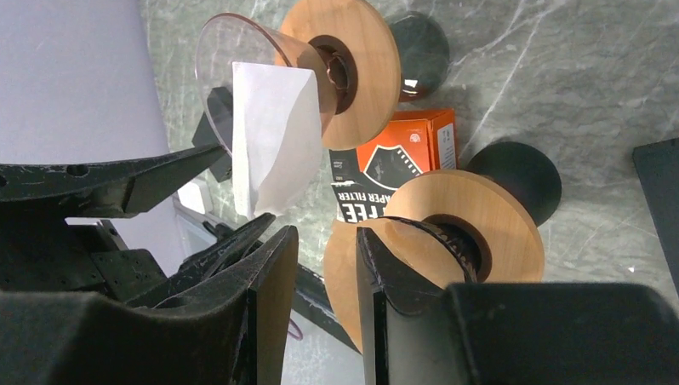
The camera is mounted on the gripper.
line length point (198, 295) to the filter at (272, 138):
12 cm
camera-to-filter at (272, 138) distance:
18 cm
point (421, 208) distance from viewpoint:
27 cm
